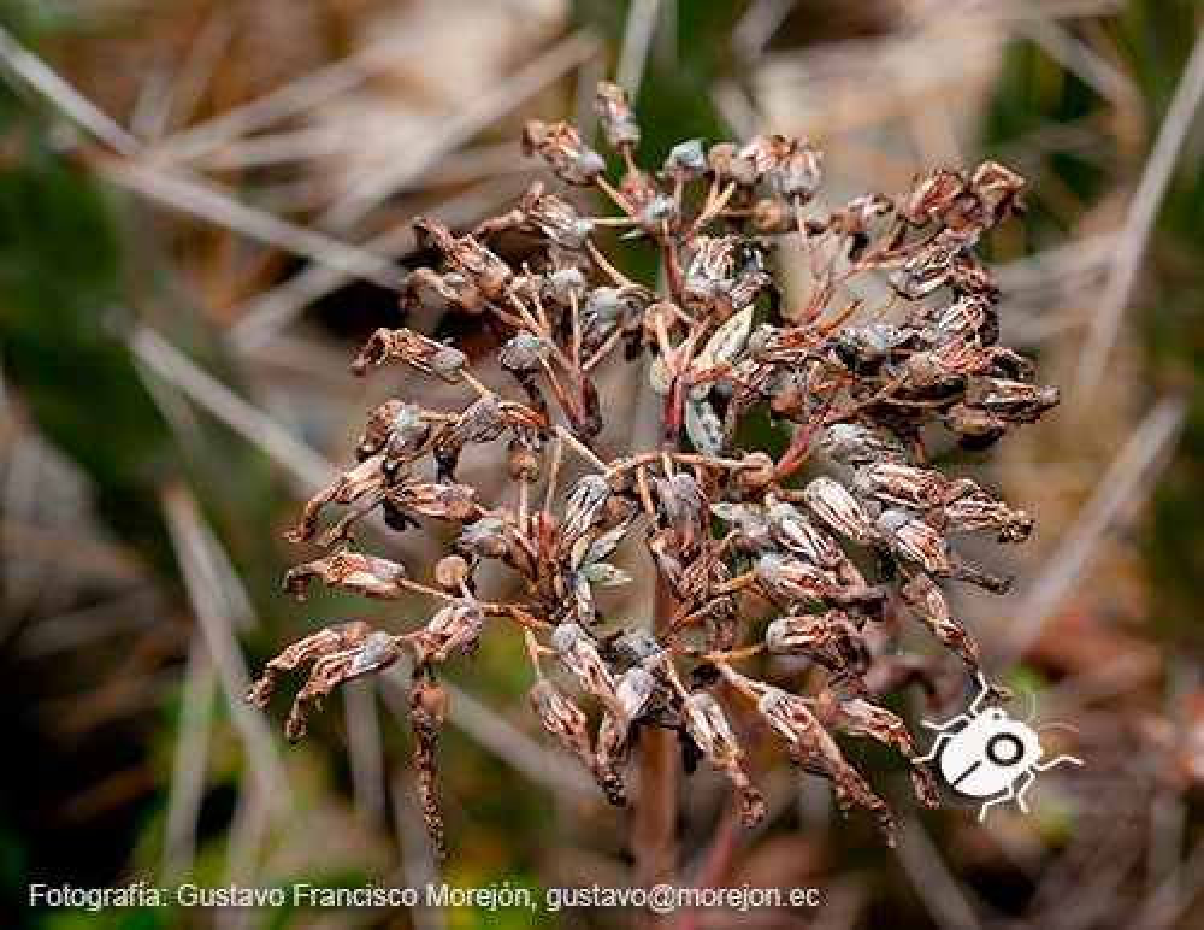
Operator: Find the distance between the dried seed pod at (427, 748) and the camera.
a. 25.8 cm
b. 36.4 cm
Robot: a.
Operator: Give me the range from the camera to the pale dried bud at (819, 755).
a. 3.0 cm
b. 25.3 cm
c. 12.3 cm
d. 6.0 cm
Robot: b.
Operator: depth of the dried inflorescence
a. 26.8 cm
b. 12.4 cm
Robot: a.
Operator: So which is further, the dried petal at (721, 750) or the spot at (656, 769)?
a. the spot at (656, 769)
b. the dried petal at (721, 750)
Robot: a.
